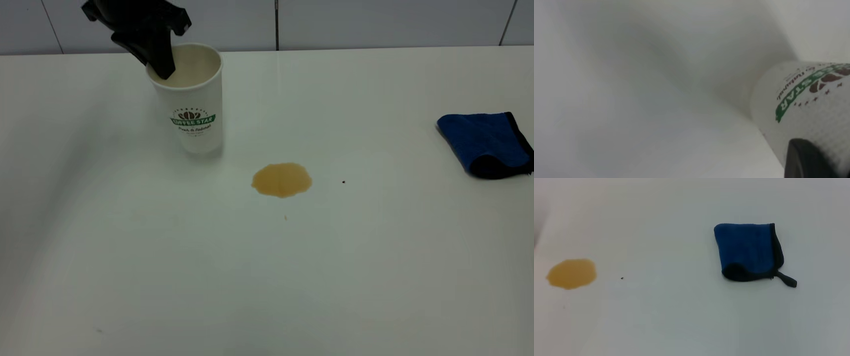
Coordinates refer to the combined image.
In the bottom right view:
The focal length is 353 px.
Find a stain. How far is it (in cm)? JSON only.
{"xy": [572, 273], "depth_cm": 59.7}
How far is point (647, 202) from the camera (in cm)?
68.8
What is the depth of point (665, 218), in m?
0.67
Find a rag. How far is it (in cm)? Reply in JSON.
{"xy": [746, 250], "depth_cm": 60.5}
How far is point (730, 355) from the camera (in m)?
0.52
